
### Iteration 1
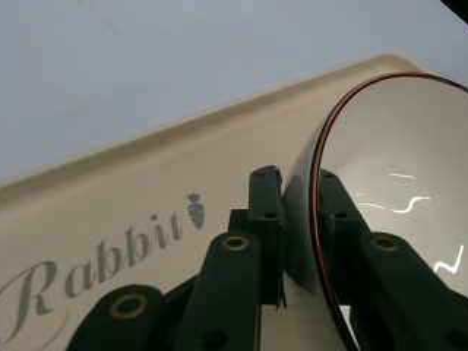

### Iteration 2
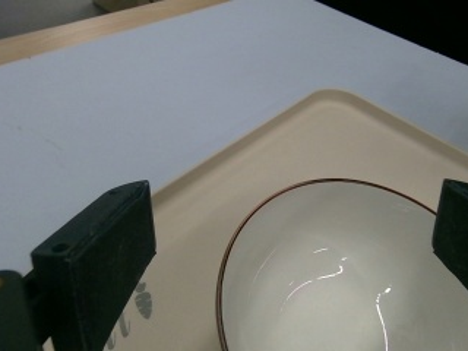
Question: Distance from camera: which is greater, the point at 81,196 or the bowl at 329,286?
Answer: the point at 81,196

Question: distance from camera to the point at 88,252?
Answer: 6.4 cm

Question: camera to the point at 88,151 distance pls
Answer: 24.5 cm

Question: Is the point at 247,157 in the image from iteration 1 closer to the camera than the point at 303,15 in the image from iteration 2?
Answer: yep

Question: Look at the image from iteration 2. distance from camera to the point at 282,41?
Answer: 38.2 cm

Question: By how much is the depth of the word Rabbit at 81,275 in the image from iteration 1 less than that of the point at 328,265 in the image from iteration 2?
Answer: 3.4 cm

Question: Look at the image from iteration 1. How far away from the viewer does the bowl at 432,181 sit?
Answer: 12.4 cm

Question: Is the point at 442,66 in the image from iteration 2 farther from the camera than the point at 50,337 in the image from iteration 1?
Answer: yep

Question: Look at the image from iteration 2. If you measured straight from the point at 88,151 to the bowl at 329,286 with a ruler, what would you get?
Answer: 19.4 cm

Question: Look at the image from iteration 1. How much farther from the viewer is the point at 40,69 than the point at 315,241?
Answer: 12.2 cm

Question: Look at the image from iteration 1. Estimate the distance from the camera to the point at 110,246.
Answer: 15.0 cm

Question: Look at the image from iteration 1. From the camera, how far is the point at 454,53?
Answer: 33.7 cm

